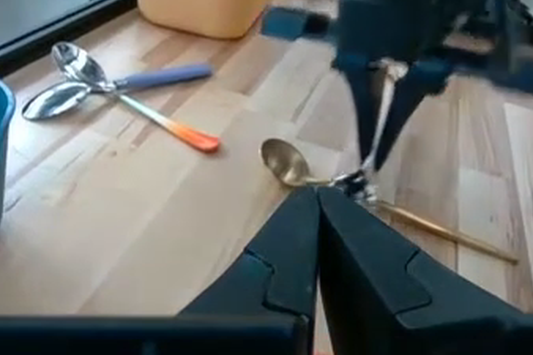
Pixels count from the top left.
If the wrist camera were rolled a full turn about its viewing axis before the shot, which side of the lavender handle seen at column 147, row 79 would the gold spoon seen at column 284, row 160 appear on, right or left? right
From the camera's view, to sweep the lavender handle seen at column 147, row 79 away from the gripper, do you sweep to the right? no
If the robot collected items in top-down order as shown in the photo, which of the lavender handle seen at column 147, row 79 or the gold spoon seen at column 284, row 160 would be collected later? the gold spoon
